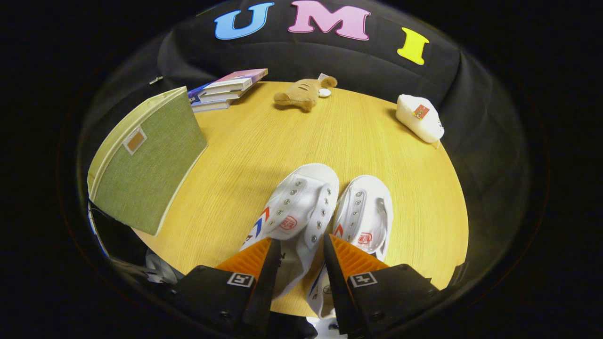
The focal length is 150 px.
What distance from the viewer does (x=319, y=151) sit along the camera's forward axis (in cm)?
31.9

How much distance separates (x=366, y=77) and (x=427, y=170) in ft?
1.795

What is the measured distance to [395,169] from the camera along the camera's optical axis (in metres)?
0.299

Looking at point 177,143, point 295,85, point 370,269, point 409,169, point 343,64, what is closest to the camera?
point 370,269

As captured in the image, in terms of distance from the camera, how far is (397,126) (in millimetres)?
415

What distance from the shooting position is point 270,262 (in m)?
0.094

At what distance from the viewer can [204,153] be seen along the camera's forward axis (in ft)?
0.984

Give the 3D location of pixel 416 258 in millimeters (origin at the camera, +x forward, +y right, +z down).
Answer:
(177, 193, 165)

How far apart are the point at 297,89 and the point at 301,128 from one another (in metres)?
0.157

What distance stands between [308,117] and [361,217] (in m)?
0.334

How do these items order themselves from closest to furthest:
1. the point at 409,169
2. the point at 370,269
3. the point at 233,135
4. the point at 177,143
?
the point at 370,269 → the point at 177,143 → the point at 409,169 → the point at 233,135

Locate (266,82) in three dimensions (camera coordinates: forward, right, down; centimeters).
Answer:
(59.4, -18.5, -51.1)

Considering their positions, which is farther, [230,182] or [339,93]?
[339,93]

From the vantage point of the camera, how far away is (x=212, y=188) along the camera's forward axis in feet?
0.819

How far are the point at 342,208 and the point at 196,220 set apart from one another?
0.791ft

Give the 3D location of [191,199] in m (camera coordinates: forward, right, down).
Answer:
(0.230, -0.213, 0.053)

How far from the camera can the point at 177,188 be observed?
23.3 cm

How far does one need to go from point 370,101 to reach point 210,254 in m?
0.715

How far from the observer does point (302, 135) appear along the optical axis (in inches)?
13.73

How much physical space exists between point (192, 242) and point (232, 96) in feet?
1.502

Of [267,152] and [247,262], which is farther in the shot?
[267,152]

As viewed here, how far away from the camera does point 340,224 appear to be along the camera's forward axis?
0.187m
